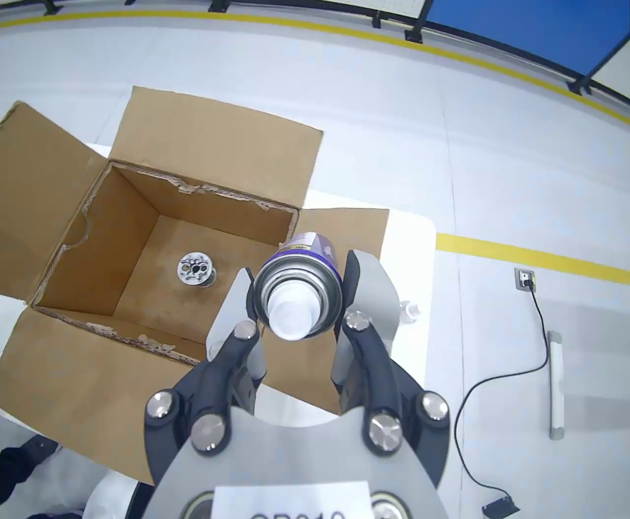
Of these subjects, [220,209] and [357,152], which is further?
[357,152]

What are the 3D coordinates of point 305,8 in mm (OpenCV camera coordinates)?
(-1, -1912, 1667)

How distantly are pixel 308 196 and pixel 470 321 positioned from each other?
964 millimetres

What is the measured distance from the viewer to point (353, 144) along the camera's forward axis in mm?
1345

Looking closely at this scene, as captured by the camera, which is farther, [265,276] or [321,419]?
[321,419]

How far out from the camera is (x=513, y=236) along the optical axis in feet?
4.02

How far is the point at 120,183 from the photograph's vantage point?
1.227ft

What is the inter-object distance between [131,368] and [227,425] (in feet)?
0.89

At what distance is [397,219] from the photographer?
0.52 meters

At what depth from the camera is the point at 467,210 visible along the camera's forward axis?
1254 mm

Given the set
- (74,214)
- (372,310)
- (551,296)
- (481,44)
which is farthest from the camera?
(481,44)

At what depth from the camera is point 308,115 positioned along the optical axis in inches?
55.02

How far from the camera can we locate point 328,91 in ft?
4.83

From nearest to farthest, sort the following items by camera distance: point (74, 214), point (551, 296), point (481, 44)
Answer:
point (74, 214) < point (551, 296) < point (481, 44)

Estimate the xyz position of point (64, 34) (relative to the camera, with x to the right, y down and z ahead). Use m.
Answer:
(-1.811, -1.708, 1.532)

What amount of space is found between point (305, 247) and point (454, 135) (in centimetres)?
178.6

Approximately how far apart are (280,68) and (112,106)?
1.06m

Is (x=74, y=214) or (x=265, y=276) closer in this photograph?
(x=265, y=276)

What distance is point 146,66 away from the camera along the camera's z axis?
145.3 cm

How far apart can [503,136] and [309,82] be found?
1322 mm

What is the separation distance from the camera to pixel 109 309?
1.378 ft

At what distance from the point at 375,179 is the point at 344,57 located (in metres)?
1.05

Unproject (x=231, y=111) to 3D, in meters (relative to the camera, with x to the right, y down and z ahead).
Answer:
(-0.109, -0.214, 0.337)
